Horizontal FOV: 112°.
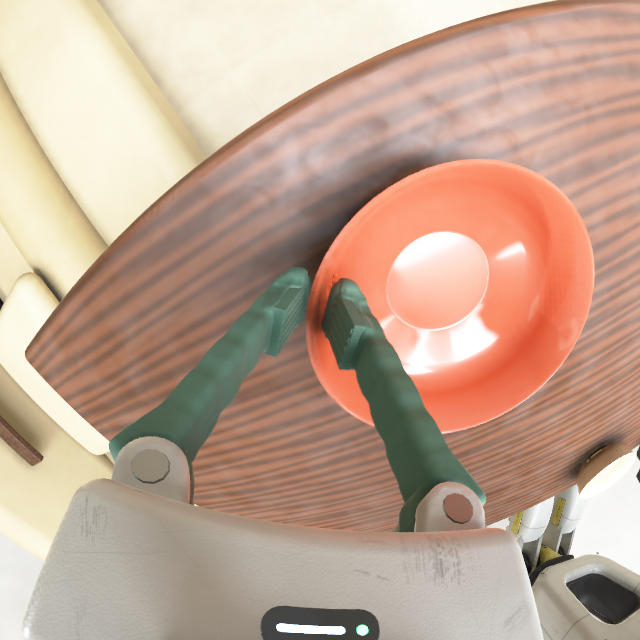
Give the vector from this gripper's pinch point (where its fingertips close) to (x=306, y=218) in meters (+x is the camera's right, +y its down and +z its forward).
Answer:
(-0.007, -0.055, 0.030)

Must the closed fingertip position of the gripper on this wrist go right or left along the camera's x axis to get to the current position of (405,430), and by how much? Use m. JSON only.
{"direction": "right", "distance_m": 0.029}

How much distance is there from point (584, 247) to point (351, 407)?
0.575ft

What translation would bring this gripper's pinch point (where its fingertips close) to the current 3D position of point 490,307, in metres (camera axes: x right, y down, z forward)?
(0.131, 0.002, 0.049)

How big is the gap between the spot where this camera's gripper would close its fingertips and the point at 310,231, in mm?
59

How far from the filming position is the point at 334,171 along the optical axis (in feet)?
0.62

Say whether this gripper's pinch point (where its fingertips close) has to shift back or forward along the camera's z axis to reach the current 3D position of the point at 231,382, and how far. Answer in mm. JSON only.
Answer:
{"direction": "back", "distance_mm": 70}

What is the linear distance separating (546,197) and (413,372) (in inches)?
6.18

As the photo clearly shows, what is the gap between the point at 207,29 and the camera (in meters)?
0.65

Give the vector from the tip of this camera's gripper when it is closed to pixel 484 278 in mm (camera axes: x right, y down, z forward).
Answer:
(121, -19, 41)

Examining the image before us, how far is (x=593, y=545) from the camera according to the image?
141.9 centimetres

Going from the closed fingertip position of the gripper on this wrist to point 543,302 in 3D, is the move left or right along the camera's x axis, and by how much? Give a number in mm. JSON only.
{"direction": "right", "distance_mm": 163}

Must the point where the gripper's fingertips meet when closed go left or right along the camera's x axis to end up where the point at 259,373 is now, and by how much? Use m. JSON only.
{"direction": "left", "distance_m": 0.050}

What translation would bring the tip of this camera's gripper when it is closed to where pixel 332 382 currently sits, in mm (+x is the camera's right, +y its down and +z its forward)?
(9, 49, 19)

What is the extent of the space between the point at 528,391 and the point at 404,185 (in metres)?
0.17

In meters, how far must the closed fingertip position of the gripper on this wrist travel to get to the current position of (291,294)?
0.03

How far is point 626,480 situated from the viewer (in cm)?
158.4

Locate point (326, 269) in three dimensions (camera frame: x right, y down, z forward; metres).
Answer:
(0.003, -0.024, 0.152)

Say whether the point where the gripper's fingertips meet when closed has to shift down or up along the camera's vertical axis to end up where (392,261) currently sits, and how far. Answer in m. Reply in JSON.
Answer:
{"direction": "up", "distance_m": 0.028}

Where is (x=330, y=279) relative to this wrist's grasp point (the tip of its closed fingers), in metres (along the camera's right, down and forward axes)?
(0.008, -0.011, 0.003)
